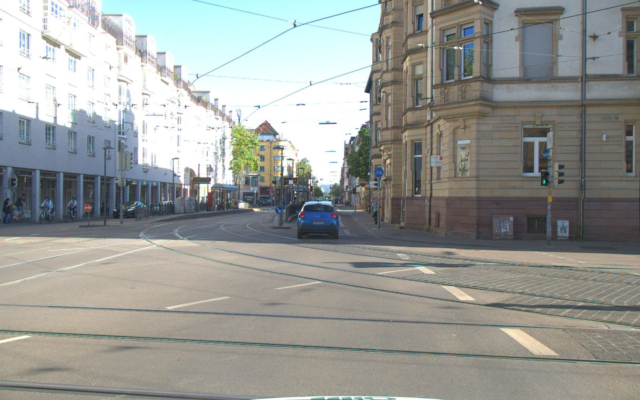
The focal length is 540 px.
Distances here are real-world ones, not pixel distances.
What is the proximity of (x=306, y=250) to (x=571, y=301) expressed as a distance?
9.45m

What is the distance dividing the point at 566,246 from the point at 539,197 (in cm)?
283

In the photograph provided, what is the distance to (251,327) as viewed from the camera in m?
7.34

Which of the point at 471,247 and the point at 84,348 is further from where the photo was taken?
the point at 471,247

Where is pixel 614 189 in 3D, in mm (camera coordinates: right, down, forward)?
(11760, -283, 21891)

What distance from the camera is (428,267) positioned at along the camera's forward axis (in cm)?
1352

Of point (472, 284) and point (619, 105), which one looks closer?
point (472, 284)

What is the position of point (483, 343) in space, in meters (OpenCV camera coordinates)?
(1.92, 1.70, 6.53)

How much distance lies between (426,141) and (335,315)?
22.1 m

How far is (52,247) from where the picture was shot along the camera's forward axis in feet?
58.6

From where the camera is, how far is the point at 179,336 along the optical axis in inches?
273

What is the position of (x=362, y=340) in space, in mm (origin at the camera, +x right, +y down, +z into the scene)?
(466, 1734, 6789)

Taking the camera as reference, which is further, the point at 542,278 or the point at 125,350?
the point at 542,278

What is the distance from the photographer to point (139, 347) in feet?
21.1

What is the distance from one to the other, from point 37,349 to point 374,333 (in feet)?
13.5

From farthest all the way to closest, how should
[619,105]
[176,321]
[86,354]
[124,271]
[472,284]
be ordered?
[619,105]
[124,271]
[472,284]
[176,321]
[86,354]

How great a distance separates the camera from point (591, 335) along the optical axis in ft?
22.9

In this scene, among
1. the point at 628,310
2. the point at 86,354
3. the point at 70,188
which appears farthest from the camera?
the point at 70,188

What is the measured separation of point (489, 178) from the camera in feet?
74.5

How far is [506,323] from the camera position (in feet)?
24.9

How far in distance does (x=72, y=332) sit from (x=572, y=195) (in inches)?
803

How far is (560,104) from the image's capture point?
22204 mm

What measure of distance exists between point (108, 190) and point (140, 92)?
1049 cm
